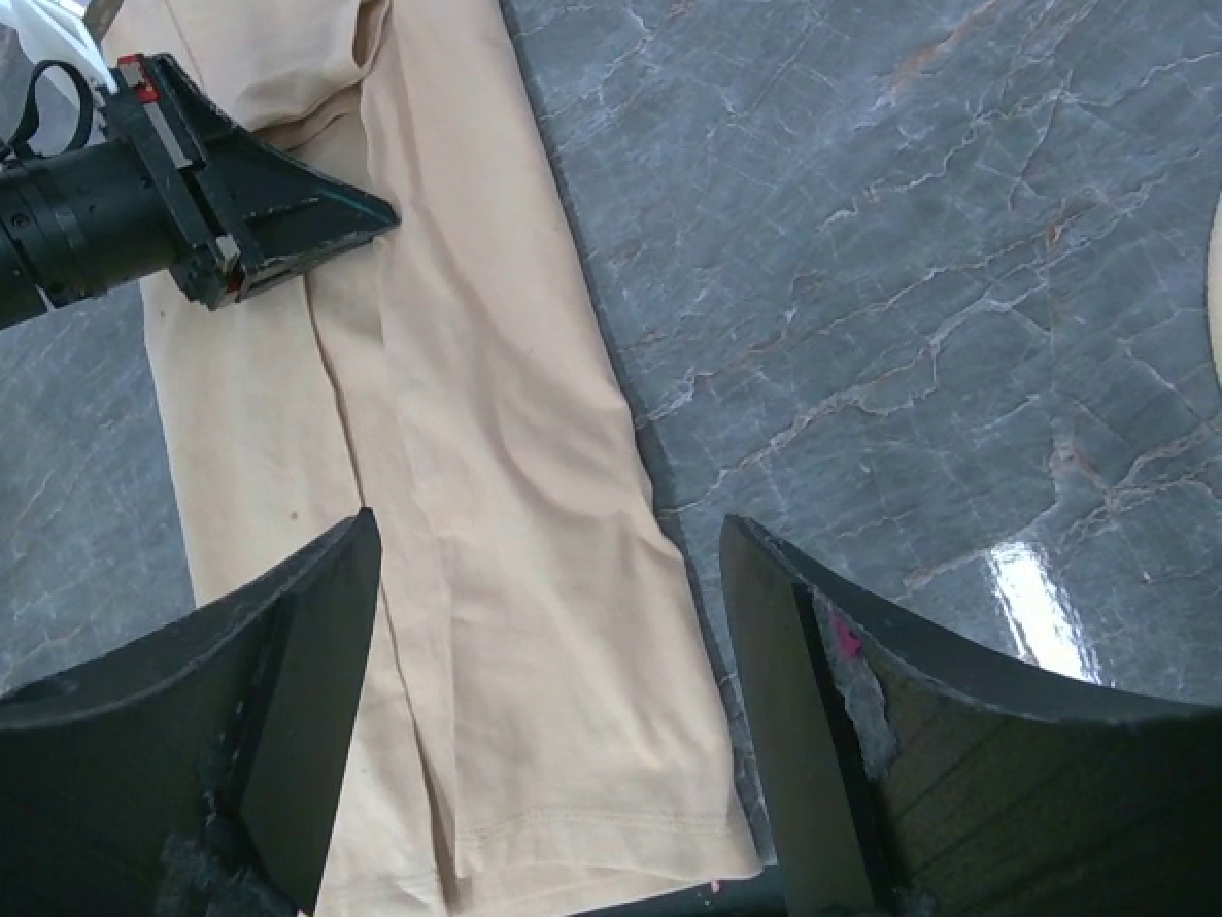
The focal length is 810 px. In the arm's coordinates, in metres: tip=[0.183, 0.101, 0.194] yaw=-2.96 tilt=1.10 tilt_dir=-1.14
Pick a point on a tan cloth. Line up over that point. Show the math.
Tan cloth: pixel (542, 763)
Going straight down, the gripper lands at: (758, 552)
Error right in the picture ≈ -0.094 m
Error up in the picture ≈ -0.086 m
Picture right, in the arm's axes = (cos(yaw), sin(yaw)) = (cos(-2.96), sin(-2.96)) = (-0.984, -0.181)
Picture up, in the arm's axes = (-sin(yaw), cos(yaw)) = (0.181, -0.984)
Move = error right · picture right + error up · picture up = -0.094 · (-0.984, -0.181) + (-0.086) · (0.181, -0.984) = (0.077, 0.102) m
Goal = tip + move = (0.183, 0.101) + (0.077, 0.102) = (0.260, 0.203) m
Length of the move = √(0.077² + 0.102²) = 0.128 m
Lined up to begin with (within 0.02 m)? 0.128 ≥ 0.02, so no
